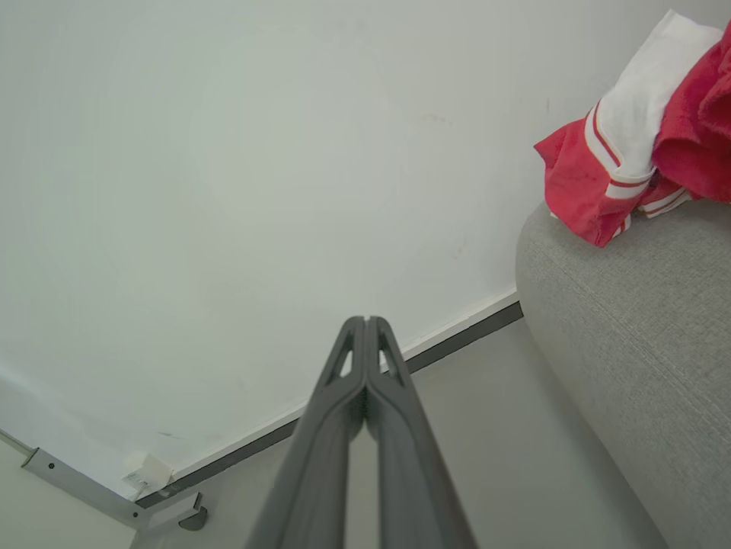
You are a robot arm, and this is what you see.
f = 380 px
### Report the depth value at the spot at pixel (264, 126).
59.2 centimetres

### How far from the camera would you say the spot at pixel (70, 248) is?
67.6 centimetres

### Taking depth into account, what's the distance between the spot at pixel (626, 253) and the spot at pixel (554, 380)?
40.7 centimetres

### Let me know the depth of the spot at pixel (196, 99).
57.4 centimetres

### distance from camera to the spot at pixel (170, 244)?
67.5 centimetres

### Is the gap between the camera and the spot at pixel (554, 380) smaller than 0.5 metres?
no

